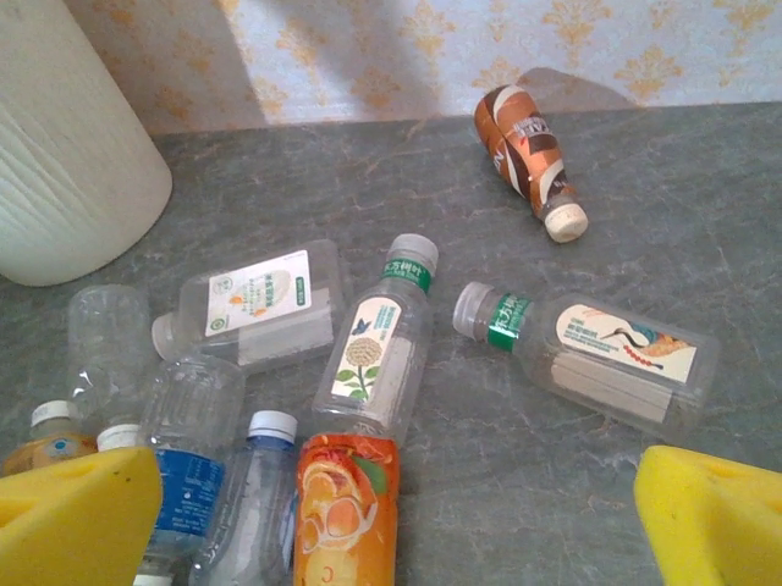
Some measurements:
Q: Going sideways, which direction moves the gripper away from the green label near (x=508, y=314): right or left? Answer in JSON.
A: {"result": "left"}
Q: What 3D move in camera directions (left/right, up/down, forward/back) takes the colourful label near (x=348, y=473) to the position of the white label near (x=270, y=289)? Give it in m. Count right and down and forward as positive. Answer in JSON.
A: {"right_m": -0.073, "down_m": -0.105, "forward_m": 0.107}
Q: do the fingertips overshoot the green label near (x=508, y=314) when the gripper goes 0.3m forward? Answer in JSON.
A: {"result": true}
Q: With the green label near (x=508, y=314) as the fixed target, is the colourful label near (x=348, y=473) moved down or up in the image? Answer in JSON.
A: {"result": "up"}
